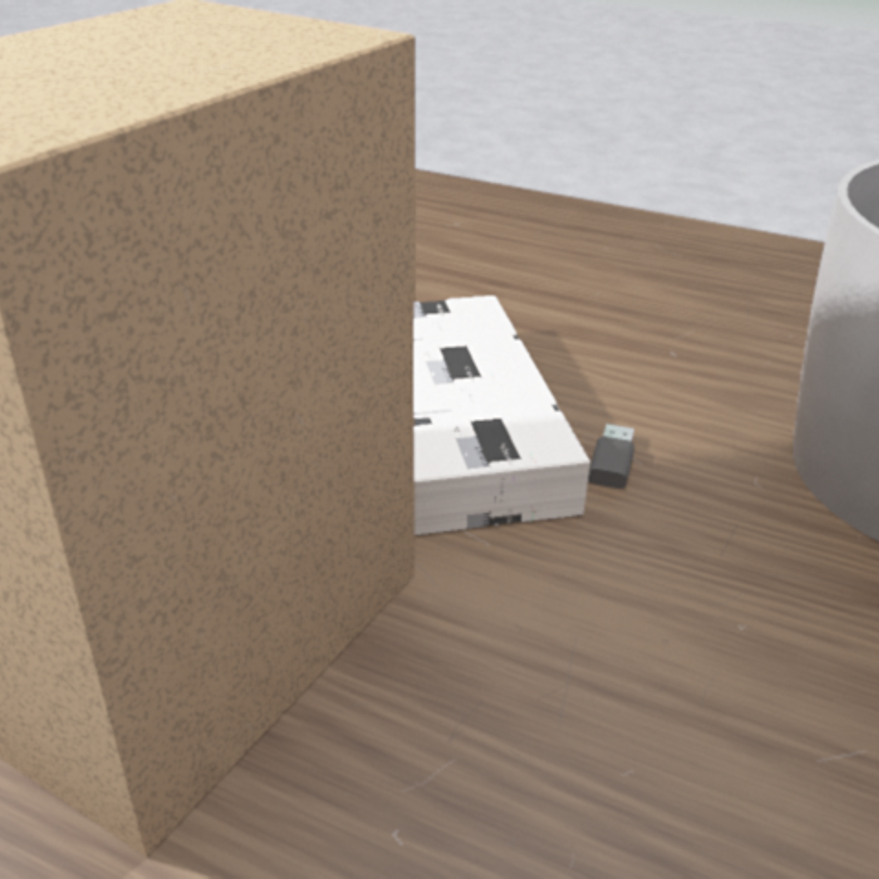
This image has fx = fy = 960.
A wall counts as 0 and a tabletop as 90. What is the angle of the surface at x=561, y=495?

0 degrees

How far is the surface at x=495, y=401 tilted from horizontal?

0 degrees

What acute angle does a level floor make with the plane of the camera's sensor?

56 degrees

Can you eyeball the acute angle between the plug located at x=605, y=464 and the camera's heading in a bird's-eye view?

16 degrees

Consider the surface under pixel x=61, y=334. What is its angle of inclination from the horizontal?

90 degrees

